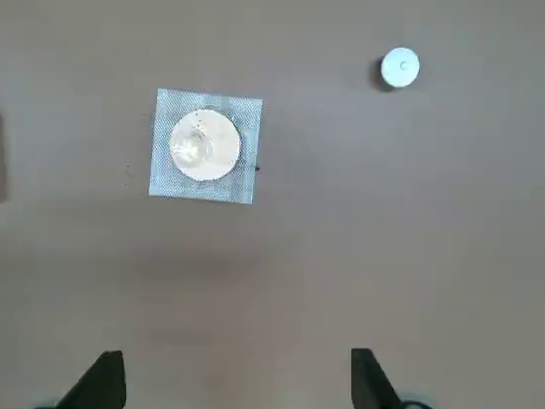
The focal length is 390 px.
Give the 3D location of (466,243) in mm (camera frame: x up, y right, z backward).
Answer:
(-62, 302, -605)

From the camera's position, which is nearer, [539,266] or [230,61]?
[230,61]

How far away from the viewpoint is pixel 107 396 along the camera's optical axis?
124 millimetres

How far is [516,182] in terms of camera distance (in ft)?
1.945

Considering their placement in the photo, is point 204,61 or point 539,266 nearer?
point 204,61

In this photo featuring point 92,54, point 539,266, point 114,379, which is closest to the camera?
point 114,379

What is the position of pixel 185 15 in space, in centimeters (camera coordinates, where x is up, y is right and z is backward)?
(27.5, -12.7, -56.1)

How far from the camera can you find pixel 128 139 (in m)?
0.583

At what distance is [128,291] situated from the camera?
612 mm

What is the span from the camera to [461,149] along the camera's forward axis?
0.587 m

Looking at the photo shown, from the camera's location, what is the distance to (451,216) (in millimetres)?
599

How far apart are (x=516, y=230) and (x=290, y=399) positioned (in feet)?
1.490

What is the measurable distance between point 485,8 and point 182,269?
592 mm

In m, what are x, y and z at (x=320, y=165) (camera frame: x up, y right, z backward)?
(0.059, 0.072, -0.589)

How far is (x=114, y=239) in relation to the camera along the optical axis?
1.974ft

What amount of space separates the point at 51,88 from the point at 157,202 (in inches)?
9.11

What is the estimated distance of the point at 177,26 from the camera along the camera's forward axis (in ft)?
1.848

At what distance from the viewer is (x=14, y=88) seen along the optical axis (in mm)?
573

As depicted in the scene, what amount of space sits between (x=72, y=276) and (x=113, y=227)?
108mm

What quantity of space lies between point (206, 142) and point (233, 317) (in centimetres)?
30.5

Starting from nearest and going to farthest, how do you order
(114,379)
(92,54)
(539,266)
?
(114,379) → (92,54) → (539,266)

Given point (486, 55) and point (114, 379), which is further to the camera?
point (486, 55)

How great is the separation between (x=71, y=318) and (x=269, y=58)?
52.1 centimetres
